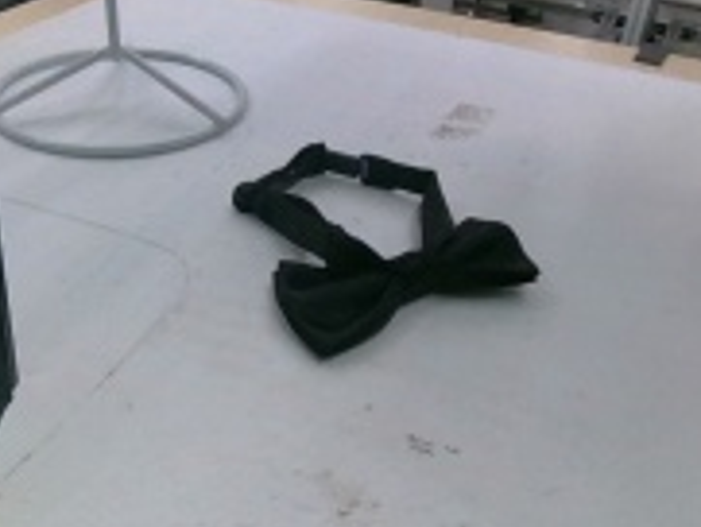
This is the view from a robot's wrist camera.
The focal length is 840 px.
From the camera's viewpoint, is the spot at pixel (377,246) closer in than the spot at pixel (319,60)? yep
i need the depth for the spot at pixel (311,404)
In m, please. about 0.27m
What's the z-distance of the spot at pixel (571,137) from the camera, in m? about 0.46m
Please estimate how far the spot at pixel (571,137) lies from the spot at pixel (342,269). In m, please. about 0.20m
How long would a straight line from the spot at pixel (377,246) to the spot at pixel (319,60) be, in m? about 0.21m
